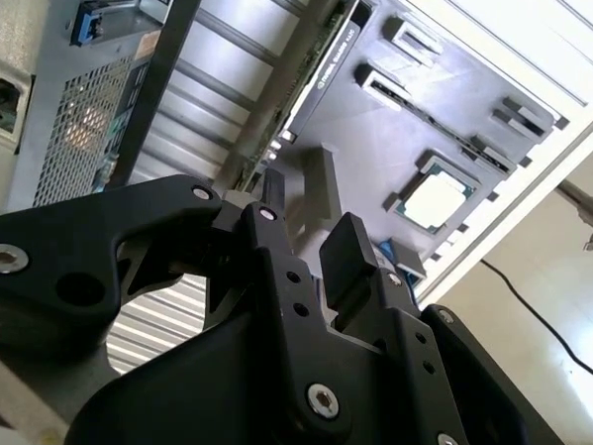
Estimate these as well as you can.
[INFO] point 90,309 depth estimate: 62 mm
[INFO] depth order point 157,67 vs point 590,280 - farther: point 590,280
[INFO] camera depth of point 493,277: 1532 mm
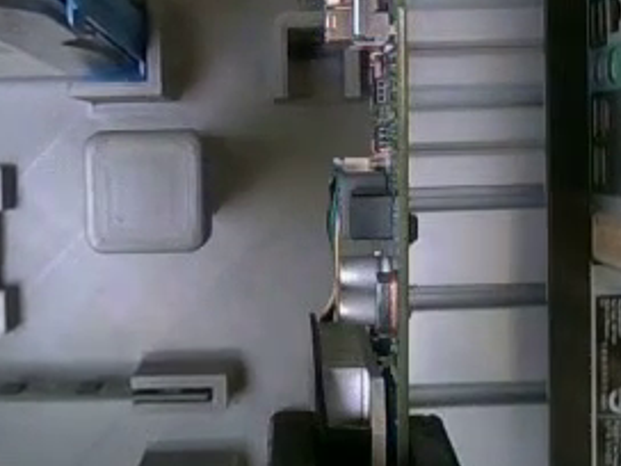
[INFO] point 615,448 depth estimate: 350 mm
[INFO] camera depth of point 186,446: 359 mm
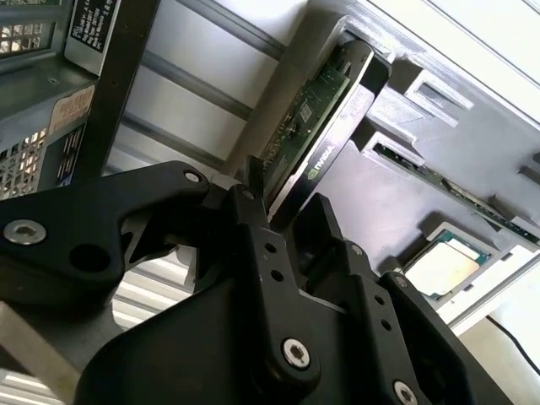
[INFO] point 506,176 depth estimate: 216 mm
[INFO] camera depth of point 217,31: 178 mm
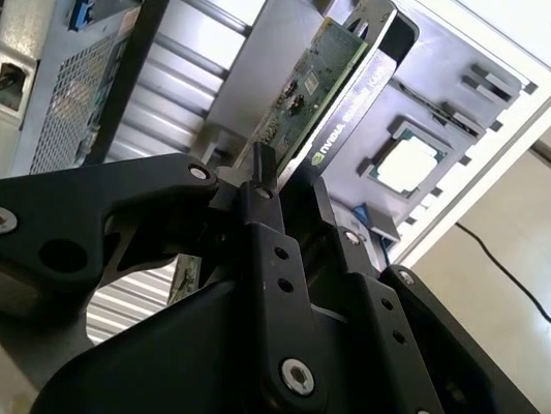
[INFO] point 191,149 depth estimate: 367 mm
[INFO] camera depth of point 549,51: 328 mm
